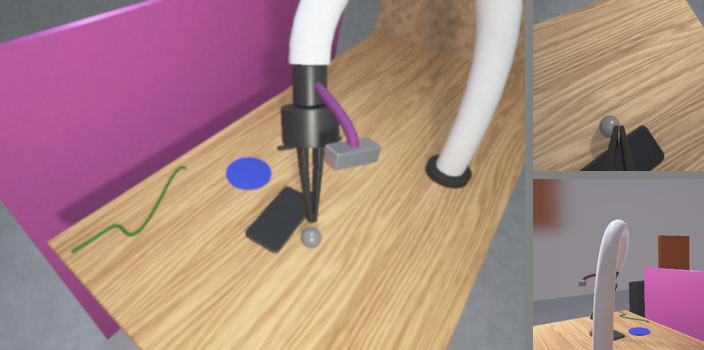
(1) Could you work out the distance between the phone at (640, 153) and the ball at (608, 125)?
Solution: That's roughly 85 mm.
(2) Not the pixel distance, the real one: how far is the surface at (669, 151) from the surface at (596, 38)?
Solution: It's about 268 mm.
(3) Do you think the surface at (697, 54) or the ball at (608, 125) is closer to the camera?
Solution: The ball at (608, 125) is closer to the camera.
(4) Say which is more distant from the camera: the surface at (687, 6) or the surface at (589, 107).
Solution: It's the surface at (687, 6).
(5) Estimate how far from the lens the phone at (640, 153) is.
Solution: I'd estimate 205 mm.
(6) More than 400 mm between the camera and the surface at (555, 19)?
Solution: No
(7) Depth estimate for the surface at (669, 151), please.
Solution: About 218 mm from the camera.
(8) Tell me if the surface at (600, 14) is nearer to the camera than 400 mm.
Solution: Yes
